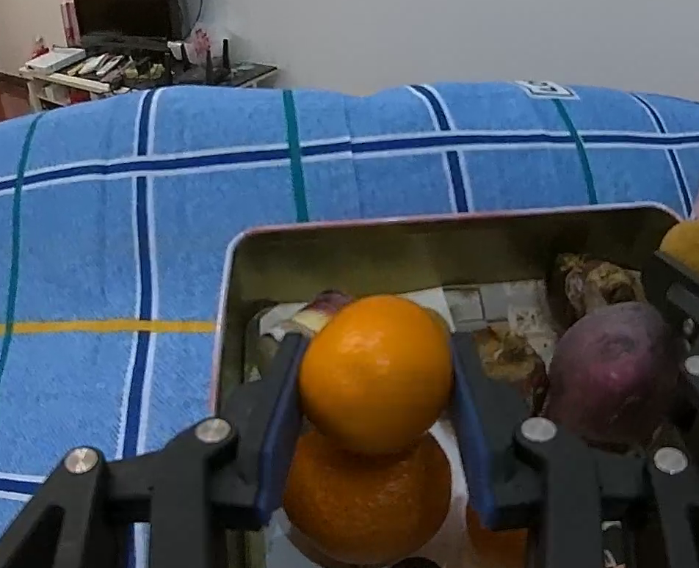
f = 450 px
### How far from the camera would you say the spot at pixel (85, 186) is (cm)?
I'd estimate 19.8 centimeters.

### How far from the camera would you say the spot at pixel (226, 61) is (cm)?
I'd estimate 127.6 centimeters.

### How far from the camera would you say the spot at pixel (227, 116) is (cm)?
I'd estimate 21.0 centimeters.

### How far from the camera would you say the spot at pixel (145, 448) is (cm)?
I'd estimate 14.7 centimeters.

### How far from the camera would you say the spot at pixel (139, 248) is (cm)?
I'd estimate 19.8 centimeters.

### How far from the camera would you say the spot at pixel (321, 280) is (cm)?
I'd estimate 18.5 centimeters.

